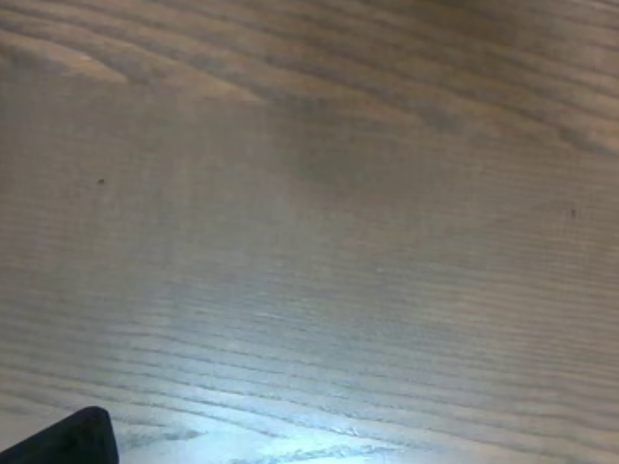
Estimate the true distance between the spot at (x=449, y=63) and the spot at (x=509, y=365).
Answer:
~176 millimeters
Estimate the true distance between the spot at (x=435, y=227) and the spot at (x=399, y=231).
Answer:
~21 millimeters
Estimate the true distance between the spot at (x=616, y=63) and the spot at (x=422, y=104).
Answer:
~121 millimeters
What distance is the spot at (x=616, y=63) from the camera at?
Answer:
~308 millimeters
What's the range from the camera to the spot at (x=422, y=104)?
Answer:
~310 millimeters
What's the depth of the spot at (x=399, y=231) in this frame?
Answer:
~308 millimeters
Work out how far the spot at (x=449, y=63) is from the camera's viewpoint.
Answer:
~310 millimeters
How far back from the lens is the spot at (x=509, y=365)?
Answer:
~304 millimeters
